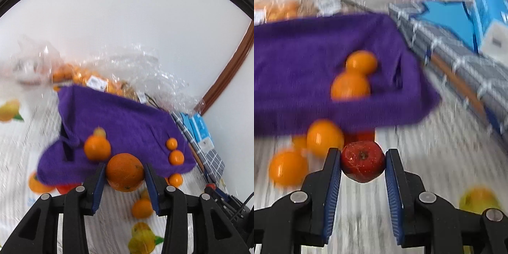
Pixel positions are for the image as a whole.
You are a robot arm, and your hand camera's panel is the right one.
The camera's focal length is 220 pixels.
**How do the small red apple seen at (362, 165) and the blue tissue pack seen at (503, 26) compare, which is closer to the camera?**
The small red apple.

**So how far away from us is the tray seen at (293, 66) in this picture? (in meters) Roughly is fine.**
0.30 m.

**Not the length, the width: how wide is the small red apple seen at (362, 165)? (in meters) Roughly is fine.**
0.02 m.

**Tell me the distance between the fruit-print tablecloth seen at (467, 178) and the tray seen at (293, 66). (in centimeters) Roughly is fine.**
25 cm.

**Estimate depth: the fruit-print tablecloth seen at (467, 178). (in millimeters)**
177 mm.

